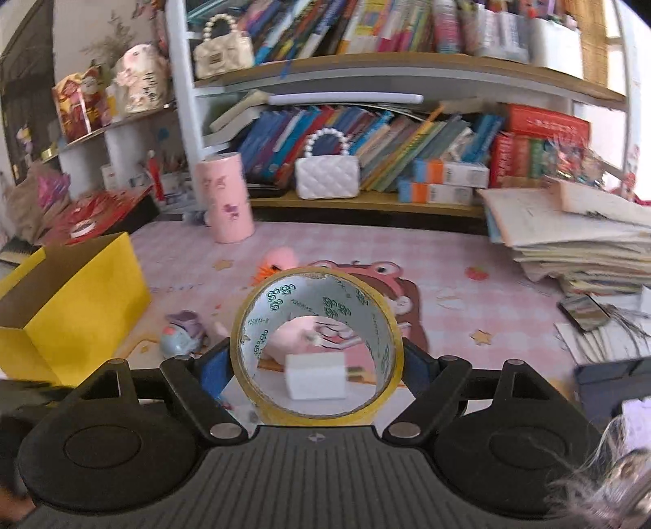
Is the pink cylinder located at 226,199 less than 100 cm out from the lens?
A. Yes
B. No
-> A
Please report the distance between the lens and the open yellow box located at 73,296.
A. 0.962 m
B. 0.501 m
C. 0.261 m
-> C
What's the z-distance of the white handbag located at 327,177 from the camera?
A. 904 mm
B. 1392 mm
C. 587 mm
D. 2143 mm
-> C
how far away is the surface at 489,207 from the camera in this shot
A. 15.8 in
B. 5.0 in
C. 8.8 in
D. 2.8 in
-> A
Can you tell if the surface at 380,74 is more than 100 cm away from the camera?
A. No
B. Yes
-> A
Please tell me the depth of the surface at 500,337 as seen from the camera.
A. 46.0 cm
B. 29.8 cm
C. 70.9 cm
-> B
